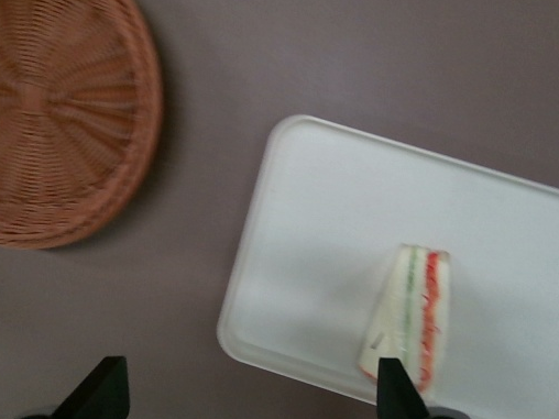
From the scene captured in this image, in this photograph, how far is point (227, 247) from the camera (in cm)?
45.0

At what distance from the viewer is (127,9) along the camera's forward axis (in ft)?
1.230

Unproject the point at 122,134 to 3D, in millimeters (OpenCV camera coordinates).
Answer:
(-157, -75, 434)

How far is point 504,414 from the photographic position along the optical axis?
1.412ft

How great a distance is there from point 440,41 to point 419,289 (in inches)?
9.49

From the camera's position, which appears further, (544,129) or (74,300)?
(74,300)

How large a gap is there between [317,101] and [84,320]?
35.1 centimetres

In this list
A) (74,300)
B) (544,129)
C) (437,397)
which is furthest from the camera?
(74,300)

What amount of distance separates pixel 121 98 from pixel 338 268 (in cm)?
27.6

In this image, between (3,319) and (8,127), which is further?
(3,319)

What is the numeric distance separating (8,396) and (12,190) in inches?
9.85

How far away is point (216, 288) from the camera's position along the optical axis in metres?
0.457

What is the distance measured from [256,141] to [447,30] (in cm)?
20.8

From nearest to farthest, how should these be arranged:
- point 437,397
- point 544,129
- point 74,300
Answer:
point 544,129 → point 437,397 → point 74,300

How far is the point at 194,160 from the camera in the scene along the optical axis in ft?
1.452

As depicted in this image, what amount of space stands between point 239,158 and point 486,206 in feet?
0.817

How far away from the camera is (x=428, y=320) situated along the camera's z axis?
43.0 centimetres

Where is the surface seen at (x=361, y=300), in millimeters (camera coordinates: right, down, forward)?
(85, 95, 438)

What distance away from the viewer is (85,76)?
1.419ft

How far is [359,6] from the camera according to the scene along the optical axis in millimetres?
408

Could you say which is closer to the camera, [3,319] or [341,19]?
[341,19]

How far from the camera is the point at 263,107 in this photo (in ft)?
1.407

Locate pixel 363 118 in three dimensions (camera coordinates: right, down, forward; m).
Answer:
(0.082, -0.089, 0.419)
